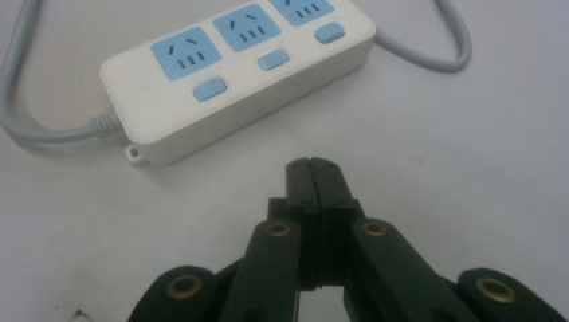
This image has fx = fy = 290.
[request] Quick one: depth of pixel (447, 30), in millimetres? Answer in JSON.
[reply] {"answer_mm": 230}
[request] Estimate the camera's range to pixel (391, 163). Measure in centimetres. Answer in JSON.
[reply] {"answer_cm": 18.0}
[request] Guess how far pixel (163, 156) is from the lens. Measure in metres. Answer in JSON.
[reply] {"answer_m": 0.165}
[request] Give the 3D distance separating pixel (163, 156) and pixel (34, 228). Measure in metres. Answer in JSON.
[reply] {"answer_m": 0.080}
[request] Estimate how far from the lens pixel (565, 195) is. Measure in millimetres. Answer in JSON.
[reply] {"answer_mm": 173}
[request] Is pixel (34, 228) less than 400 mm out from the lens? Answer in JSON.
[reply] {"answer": true}
